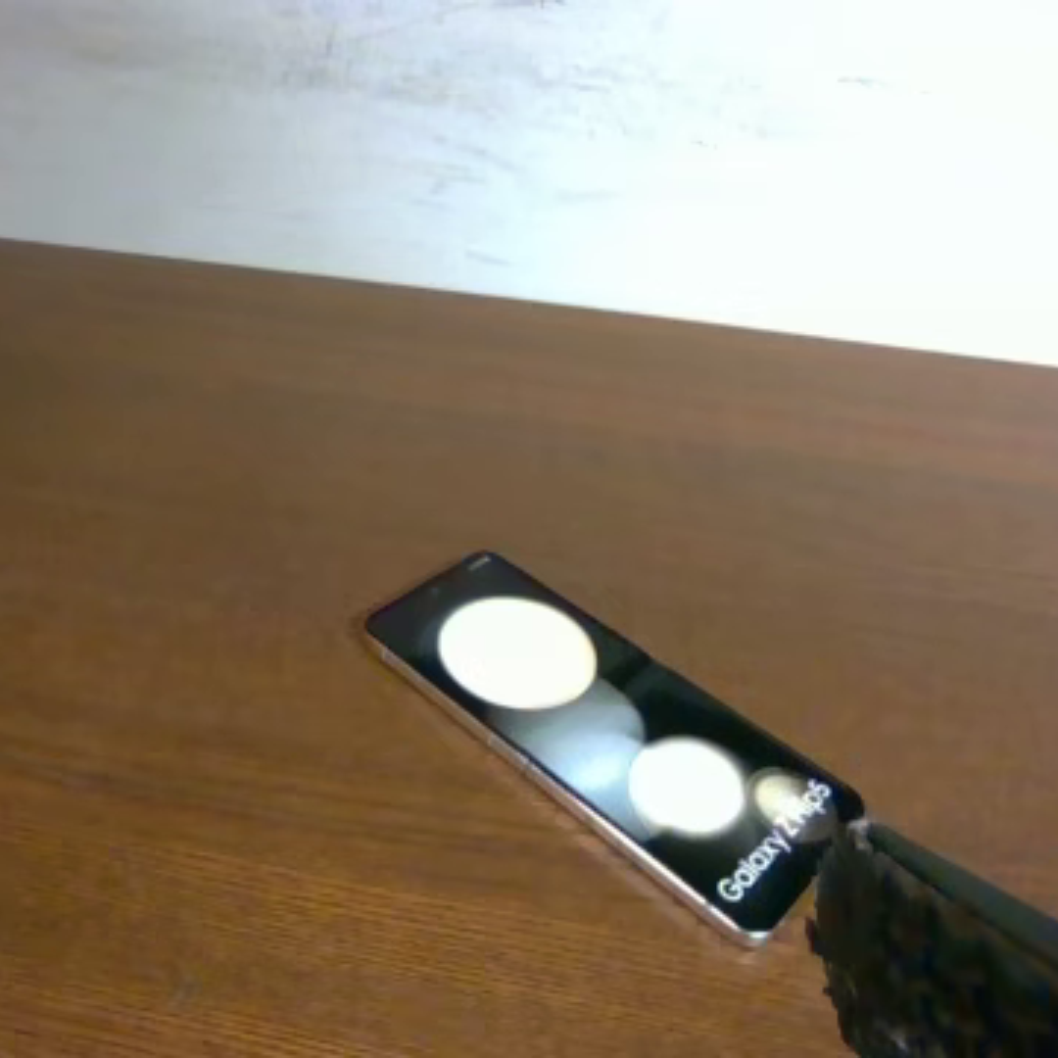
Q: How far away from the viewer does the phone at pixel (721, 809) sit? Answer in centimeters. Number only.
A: 29.6
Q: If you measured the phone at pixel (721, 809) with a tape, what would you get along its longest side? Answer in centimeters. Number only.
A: 16.7
